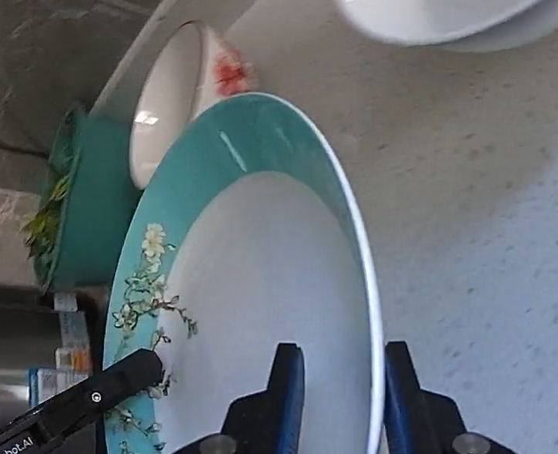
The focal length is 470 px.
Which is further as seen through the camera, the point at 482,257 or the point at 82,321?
the point at 82,321

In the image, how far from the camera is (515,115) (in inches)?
6.78

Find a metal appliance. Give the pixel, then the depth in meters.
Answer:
(25, 343), 0.374 meters

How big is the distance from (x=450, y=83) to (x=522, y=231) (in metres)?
0.083

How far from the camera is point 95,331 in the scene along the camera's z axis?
439mm

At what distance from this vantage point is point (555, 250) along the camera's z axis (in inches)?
5.79

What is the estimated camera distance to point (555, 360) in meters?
0.138

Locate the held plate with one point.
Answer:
(256, 320)

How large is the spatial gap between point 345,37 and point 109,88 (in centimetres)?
25.8

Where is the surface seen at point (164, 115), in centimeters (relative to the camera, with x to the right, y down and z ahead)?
(-8.9, -8.5, 34.6)

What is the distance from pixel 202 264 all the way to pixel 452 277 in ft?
0.404

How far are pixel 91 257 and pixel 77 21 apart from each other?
206mm

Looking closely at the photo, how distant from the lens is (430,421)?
8.1 cm

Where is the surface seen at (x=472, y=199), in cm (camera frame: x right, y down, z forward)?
(7.9, -1.2, 18.1)

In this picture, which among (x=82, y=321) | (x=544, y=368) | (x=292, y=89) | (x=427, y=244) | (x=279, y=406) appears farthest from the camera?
(x=82, y=321)

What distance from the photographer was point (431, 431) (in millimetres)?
78

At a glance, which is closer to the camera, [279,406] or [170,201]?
[279,406]

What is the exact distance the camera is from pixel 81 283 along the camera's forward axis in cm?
41.5

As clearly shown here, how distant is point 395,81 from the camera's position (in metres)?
0.233
